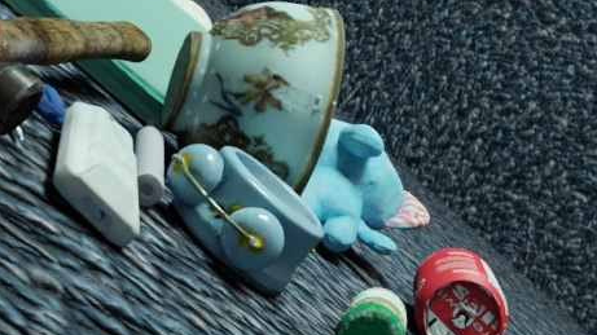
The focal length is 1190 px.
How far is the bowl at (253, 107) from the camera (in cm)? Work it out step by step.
Edge pixels: (334, 9), (279, 177)
True size across the view ≈ 12.3 cm
Size in pixels = √((334 − 279)² + (177 − 9)²) = 177 px
Distance = focal length × true size / size in pixels = 1190 × 12.3 / 177 = 82.7 cm
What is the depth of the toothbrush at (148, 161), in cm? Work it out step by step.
Edge pixels: (148, 125), (154, 205)
True size across the view ≈ 5.0 cm
Size in pixels = √((154 − 148)² + (205 − 125)²) = 80 px
Distance = focal length × true size / size in pixels = 1190 × 5.0 / 80 = 74.4 cm
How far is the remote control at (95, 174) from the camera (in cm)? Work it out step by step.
Edge pixels: (100, 107), (107, 240)
True size across the view ≈ 6.9 cm
Size in pixels = √((107 − 100)² + (240 − 107)²) = 133 px
Distance = focal length × true size / size in pixels = 1190 × 6.9 / 133 = 61.7 cm
